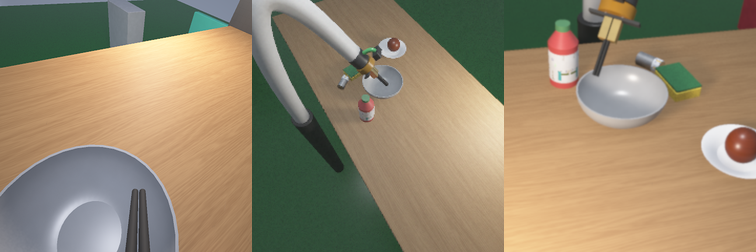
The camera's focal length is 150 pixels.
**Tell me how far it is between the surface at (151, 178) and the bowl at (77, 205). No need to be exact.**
10 centimetres.

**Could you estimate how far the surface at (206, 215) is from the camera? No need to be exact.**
20 centimetres.

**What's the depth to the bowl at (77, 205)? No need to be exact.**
21 centimetres.

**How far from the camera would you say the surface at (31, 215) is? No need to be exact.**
19 centimetres.

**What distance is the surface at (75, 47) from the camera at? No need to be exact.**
238 centimetres.

